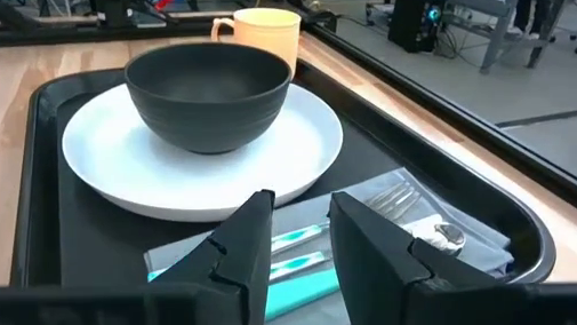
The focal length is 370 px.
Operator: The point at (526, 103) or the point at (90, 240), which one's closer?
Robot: I'd say the point at (90, 240).
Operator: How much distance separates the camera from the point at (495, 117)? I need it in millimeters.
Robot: Its depth is about 2467 millimeters.
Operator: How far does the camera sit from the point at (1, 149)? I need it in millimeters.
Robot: 344 millimeters or so.
